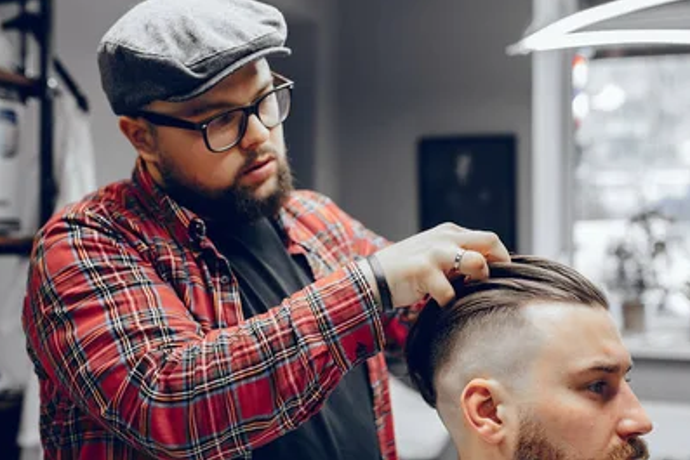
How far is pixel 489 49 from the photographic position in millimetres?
4261

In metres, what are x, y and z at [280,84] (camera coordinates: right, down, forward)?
(-0.09, -0.21, 1.21)

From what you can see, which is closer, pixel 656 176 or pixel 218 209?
pixel 218 209

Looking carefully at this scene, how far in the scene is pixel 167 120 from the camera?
1.12 m

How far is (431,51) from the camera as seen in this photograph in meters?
4.40

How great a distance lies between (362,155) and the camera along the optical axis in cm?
459

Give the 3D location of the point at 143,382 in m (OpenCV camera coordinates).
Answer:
(-0.23, 0.17, 0.96)

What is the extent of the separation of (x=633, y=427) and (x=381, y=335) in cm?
34

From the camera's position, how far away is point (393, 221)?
451cm

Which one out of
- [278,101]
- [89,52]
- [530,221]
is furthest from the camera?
[530,221]

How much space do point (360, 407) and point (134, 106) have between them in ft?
1.80

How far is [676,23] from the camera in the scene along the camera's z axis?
4104 mm

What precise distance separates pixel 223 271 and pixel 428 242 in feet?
1.18

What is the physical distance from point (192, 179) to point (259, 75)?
6.6 inches

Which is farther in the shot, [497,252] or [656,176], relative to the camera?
[656,176]

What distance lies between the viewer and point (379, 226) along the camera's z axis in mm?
4550

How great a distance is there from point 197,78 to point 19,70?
1606 millimetres

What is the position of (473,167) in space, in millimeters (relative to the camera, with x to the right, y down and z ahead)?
(647, -314, 4261)

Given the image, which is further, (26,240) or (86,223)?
(26,240)

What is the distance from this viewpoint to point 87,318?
3.34 ft

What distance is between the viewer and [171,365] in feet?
3.14

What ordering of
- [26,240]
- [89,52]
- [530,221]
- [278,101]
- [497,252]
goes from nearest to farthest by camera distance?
[497,252]
[278,101]
[26,240]
[89,52]
[530,221]

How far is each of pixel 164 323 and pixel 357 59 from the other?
12.2ft
